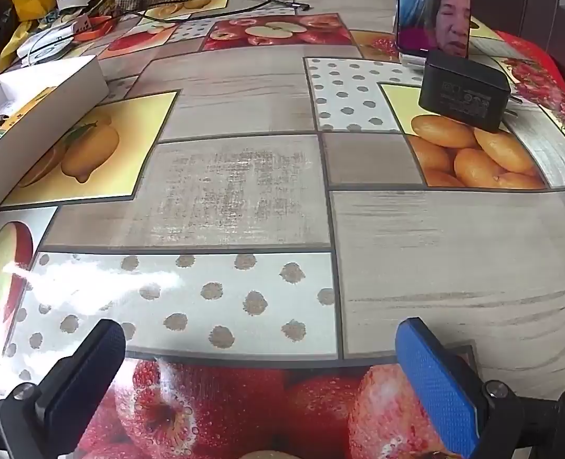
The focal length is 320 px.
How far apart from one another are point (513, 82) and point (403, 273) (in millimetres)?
263

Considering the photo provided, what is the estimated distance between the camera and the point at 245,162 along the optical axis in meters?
0.18

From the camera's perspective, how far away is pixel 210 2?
16.93 inches

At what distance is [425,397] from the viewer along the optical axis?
0.08m

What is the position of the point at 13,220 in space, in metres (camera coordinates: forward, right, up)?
(0.160, -0.177, 0.006)

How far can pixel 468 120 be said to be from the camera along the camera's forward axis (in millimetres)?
195

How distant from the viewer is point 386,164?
0.17 meters

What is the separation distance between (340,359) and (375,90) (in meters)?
0.20

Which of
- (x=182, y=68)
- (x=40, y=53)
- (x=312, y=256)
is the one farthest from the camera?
(x=40, y=53)

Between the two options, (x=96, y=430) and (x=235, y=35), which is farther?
(x=235, y=35)

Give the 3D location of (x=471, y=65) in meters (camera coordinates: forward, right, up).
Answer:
(0.183, 0.139, 0.117)

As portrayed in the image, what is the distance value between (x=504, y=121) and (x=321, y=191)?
17.4 cm

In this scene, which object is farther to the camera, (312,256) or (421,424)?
(312,256)

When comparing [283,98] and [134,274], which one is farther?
[283,98]

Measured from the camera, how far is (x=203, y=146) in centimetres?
18.7

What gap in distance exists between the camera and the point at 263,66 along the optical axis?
25.4cm

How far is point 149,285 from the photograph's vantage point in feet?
0.43

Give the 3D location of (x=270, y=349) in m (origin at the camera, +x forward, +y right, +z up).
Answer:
(0.113, -0.004, -0.044)

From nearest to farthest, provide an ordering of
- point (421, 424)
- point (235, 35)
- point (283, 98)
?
point (421, 424), point (283, 98), point (235, 35)

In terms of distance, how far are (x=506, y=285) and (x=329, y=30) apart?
312 mm

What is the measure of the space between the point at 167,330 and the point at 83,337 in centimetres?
4.1

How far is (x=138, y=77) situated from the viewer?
265 millimetres

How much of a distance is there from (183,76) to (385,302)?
24.6cm
